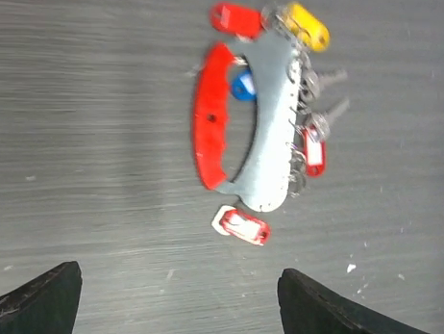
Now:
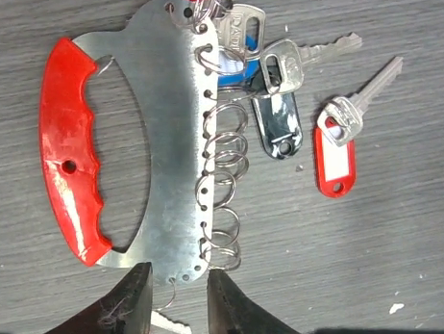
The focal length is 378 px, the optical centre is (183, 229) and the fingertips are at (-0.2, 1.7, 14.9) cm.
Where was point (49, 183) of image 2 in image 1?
[198, 125]
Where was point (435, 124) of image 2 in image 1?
[369, 141]
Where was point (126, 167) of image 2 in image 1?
[235, 128]
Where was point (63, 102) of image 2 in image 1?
[216, 77]
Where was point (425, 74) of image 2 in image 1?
[361, 110]
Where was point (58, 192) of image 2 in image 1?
[202, 133]
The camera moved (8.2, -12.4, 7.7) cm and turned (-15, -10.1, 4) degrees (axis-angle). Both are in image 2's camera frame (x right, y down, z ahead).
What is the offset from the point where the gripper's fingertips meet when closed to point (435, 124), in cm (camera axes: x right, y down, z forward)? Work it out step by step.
Match in image 1: (369, 141)
Lens distortion: small
Without the rotation = (369, 141) rotated by (15, 10.1, -4) degrees = (478, -11)
Parallax in y = -11 − 124 = -135 px
Pixels from centre = -11 − 229 = -240 px
Depth = (focal length × move down − pixels from centre × move ahead) / parallax = (378 × (-12.4) − (-240) × 7.7) / (-135) = (-4687.2 − (-1848)) / (-135) = -2839.2 / (-135) = 21.0 cm
Right of the camera ≈ 14.2 cm
Down from the camera ≈ -5.9 cm
Offset = (right, down, depth) − fingertips = (14.2, -5.9, 21.0) − (-0.2, 1.7, 14.9) = (14.4, -7.6, 6.1) cm
Would the fingertips close on that exact spot? no
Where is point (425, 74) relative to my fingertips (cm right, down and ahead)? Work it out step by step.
Match in image 1: (361, 110)
Lens distortion: small
Without the rotation = (361, 110) rotated by (15, 10.1, -4) degrees = (471, -54)
Parallax in y = -54 − 74 = -128 px
Pixels from centre = -54 − 229 = -283 px
Depth = (focal length × move down − pixels from centre × move ahead) / parallax = (378 × (-12.4) − (-283) × 7.7) / (-128) = (-4687.2 − (-2179.1)) / (-128) = -2508.1 / (-128) = 19.6 cm
Right of the camera ≈ 12.7 cm
Down from the camera ≈ -8.2 cm
Offset = (right, down, depth) − fingertips = (12.7, -8.2, 19.6) − (-0.2, 1.7, 14.9) = (12.9, -9.9, 4.7) cm
Would the fingertips close on that exact spot? no
